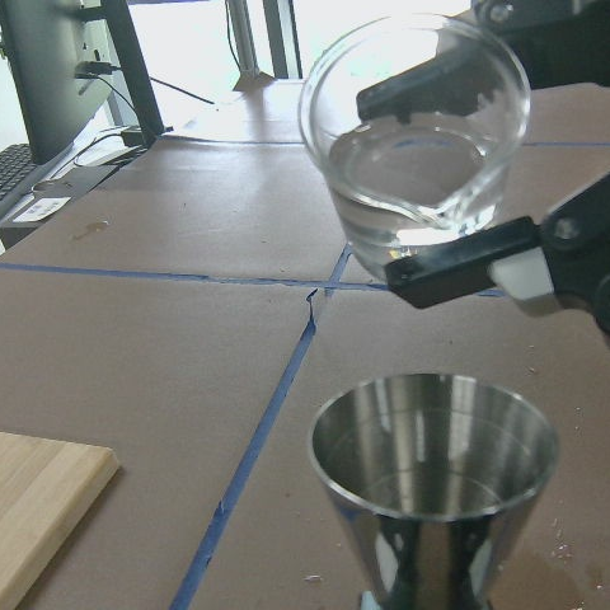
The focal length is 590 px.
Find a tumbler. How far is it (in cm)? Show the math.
Position in the image: (413, 141)
Endpoints: (323, 176), (525, 75)
Size in pixels = sqrt((525 - 323)^2 + (176 - 75)^2) = 226 px
Physical size: about 5.3 cm
Depth = focal length * physical size / size in pixels = 590 * 5.3 / 226 = 13.8 cm
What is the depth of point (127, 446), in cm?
42.0
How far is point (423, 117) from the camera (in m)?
0.14
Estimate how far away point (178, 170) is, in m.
0.87
